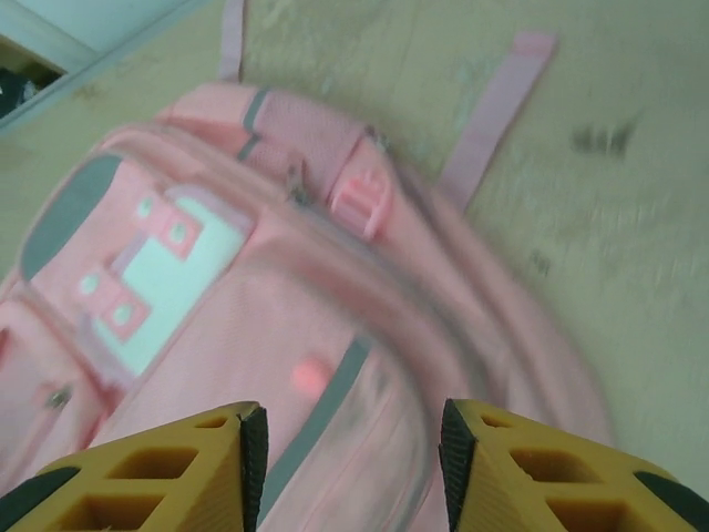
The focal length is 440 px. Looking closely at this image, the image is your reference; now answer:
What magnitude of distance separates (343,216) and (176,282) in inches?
4.08

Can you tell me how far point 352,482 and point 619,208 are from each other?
19.1cm

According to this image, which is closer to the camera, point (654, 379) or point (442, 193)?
point (654, 379)

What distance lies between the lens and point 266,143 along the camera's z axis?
0.295m

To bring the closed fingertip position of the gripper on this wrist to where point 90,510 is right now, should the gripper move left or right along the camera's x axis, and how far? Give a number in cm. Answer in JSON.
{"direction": "left", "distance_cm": 3.6}

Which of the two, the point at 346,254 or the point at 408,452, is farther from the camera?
the point at 346,254

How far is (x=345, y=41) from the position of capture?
0.337 metres

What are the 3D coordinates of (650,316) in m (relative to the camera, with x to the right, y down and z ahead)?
(0.147, 0.026, 0.212)

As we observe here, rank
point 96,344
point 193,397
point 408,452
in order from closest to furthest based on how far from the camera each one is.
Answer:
1. point 408,452
2. point 193,397
3. point 96,344

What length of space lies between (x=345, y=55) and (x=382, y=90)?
5.1 centimetres

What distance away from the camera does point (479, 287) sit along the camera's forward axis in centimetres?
25.4

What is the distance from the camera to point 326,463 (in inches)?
7.54

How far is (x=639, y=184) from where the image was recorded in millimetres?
225

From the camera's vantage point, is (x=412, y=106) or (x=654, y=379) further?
(x=412, y=106)

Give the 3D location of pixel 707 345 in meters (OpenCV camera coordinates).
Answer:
(0.164, 0.038, 0.200)

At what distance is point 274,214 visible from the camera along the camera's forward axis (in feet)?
0.816

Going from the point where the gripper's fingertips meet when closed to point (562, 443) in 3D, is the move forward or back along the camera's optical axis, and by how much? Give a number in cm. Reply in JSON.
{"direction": "back", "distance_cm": 2.2}

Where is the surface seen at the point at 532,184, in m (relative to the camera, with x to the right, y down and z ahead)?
(0.104, -0.045, 0.251)

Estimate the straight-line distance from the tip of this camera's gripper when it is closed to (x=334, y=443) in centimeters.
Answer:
10.9

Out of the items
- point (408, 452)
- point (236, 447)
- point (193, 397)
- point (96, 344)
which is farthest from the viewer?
point (96, 344)

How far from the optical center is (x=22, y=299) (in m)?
0.312

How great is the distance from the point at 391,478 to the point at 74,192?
0.958 ft

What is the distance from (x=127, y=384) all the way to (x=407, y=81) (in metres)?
0.264

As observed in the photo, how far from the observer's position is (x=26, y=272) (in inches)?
12.48

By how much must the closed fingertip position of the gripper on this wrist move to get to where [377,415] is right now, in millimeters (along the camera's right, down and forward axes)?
(10, 32, 94)

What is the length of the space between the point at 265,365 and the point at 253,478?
0.424ft

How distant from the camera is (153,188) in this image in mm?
273
